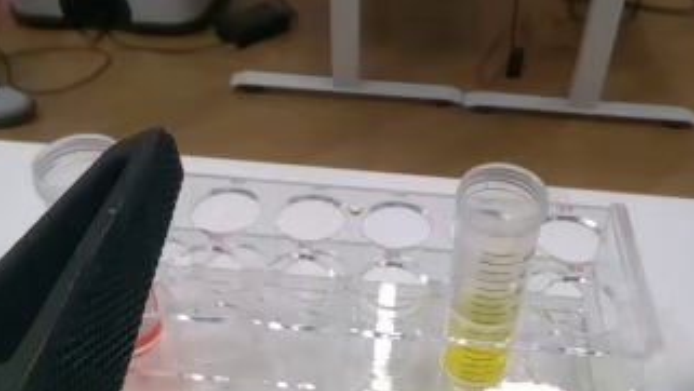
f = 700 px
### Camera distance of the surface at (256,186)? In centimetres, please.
32.2 centimetres

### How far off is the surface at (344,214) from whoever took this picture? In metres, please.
0.312 metres

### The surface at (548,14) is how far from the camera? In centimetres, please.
219.5 centimetres

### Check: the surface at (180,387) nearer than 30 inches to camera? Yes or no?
Yes

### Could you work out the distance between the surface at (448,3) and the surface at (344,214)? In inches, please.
81.3 inches

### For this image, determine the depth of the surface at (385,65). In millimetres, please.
1946 millimetres

